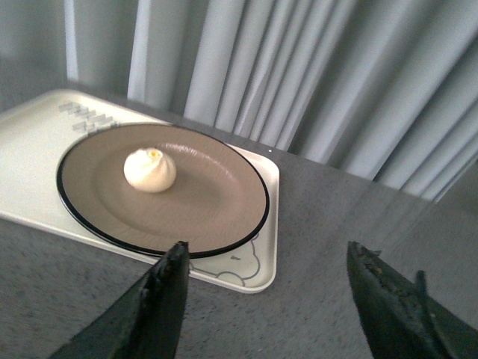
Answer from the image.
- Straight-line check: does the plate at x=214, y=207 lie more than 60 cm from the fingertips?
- no
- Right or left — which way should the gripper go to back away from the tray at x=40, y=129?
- right
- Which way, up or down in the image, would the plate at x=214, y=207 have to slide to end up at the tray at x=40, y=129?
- up
